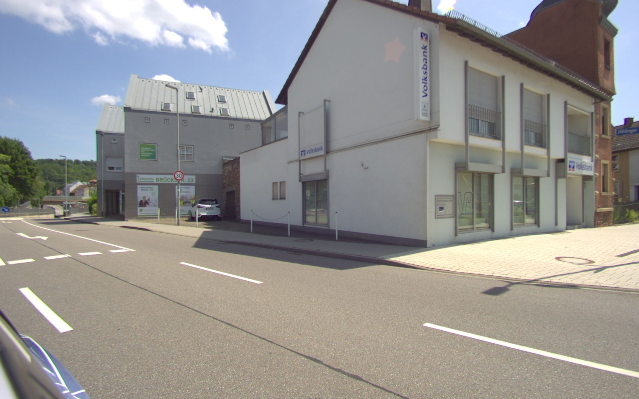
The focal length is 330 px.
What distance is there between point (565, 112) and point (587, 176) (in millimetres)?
4045

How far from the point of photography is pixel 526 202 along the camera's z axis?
45.4 ft

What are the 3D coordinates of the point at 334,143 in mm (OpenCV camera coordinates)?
(791, -2167, 13407)

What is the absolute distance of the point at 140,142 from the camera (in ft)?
85.5

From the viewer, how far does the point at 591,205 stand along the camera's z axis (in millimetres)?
16058

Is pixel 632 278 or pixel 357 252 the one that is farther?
pixel 357 252

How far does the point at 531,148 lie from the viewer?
12213 mm

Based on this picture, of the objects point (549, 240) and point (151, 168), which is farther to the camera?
point (151, 168)

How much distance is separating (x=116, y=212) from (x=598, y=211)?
46240 mm

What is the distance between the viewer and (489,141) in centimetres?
1062

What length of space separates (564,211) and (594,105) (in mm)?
5610

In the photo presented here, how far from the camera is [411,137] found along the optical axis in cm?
994

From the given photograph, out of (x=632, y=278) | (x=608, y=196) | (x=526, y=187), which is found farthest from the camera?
(x=608, y=196)

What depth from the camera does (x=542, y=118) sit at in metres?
13.1

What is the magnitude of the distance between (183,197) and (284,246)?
752 inches

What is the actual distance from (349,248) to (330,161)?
459cm

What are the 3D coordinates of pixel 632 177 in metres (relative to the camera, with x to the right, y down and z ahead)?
(31.61, -2.00, 33.05)

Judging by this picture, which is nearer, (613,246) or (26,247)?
(613,246)

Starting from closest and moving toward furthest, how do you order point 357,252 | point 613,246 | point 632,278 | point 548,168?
point 632,278 < point 357,252 < point 613,246 < point 548,168

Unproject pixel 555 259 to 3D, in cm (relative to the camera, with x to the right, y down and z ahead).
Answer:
(576, 143, 793)

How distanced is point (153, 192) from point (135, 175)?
70.4 inches

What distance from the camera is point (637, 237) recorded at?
12.2 m

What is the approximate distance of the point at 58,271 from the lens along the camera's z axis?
7.18m
